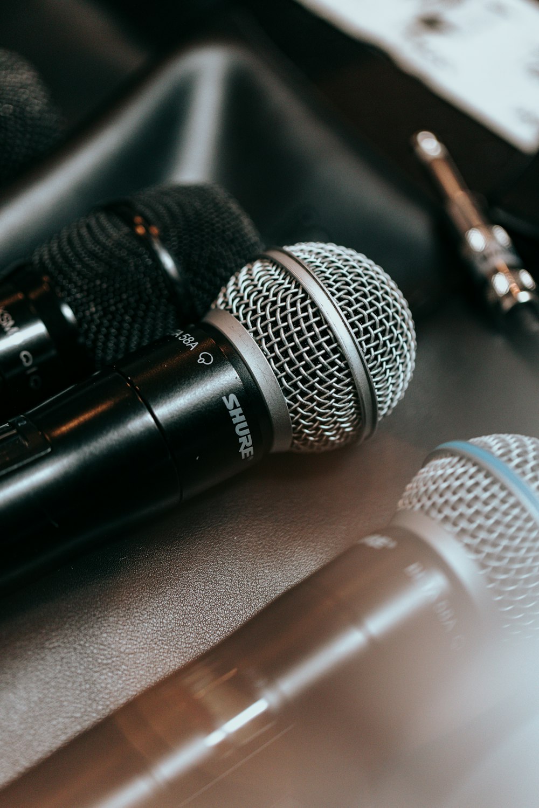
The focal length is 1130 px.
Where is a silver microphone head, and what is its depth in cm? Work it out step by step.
Location: (327, 338)
Edges: (278, 250), (372, 428)
Span in pixels = √((372 − 278)² + (428 − 250)²) = 201 px
Actual span ≈ 5.1 cm
Distance = focal length × actual span / span in pixels = 1130 × 5.1 / 201 = 28.7 cm
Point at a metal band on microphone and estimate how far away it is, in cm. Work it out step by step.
Location: (338, 333)
Edges: (286, 250), (377, 423)
Span in pixels = √((377 − 286)² + (423 − 250)²) = 195 px
Actual span ≈ 4.9 cm
Distance = focal length × actual span / span in pixels = 1130 × 4.9 / 195 = 28.4 cm
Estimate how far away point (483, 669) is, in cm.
26.1
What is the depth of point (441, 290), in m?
0.366
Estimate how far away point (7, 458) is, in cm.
26.9
